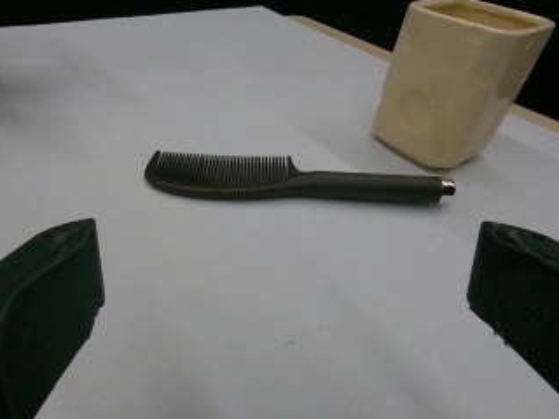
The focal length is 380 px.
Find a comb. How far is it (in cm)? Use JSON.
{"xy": [276, 177], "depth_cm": 26.9}
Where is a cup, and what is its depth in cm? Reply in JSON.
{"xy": [460, 82], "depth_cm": 25.8}
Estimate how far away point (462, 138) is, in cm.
28.0
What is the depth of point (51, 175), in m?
0.27
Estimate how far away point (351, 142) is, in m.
0.33
